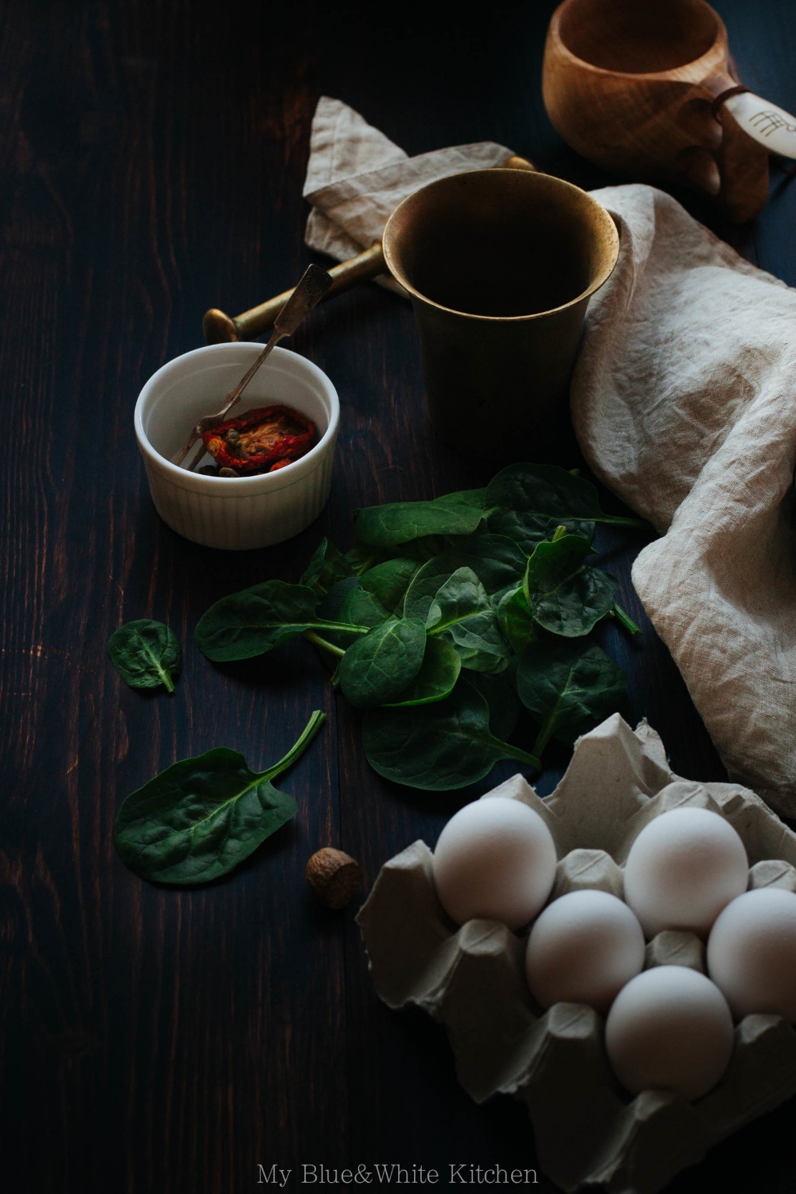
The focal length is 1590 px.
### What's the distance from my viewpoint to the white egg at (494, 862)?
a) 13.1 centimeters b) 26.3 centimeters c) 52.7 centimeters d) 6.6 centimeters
c

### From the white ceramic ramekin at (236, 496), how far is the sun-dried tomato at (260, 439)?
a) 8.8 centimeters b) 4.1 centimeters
b

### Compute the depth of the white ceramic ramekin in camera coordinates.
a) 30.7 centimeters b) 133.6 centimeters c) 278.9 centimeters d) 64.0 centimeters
d

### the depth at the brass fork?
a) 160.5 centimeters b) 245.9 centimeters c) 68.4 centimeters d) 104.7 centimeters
c

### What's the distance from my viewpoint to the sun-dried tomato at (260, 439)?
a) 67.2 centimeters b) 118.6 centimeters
a

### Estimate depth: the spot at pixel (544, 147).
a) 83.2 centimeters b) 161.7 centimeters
a

